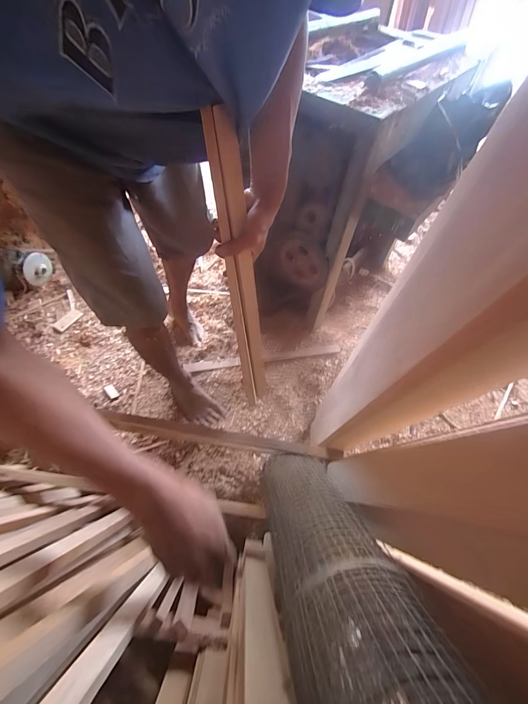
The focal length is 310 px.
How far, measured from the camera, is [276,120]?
0.403 metres

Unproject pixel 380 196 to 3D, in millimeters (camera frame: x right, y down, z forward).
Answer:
(280, -374, 741)

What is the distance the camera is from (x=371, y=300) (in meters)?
1.337

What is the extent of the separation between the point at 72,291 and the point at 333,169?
1.037 metres

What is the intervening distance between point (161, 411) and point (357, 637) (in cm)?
80.6

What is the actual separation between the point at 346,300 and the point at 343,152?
0.738 m

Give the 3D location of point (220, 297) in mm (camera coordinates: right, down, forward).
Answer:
(-168, -209, 1191)

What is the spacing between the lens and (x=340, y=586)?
231 mm

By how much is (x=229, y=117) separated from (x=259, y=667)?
29.52 inches

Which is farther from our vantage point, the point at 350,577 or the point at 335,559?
the point at 335,559

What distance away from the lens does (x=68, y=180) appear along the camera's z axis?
0.435 meters

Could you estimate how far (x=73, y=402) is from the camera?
296mm

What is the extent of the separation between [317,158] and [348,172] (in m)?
0.090

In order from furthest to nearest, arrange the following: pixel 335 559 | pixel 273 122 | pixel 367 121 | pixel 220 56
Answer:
pixel 367 121 → pixel 273 122 → pixel 220 56 → pixel 335 559

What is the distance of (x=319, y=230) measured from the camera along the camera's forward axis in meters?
0.816

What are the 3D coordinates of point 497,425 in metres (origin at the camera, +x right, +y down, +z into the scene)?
(0.153, 0.048, 0.203)

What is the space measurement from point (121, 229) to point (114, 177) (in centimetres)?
7.4

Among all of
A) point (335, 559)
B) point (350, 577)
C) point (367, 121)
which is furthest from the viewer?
point (367, 121)

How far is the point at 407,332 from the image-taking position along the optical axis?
0.830 feet

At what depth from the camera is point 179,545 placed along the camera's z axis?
0.319 metres

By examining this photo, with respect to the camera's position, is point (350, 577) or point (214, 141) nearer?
point (350, 577)

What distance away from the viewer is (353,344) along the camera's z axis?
1.125 m

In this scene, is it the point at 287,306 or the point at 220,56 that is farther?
the point at 287,306
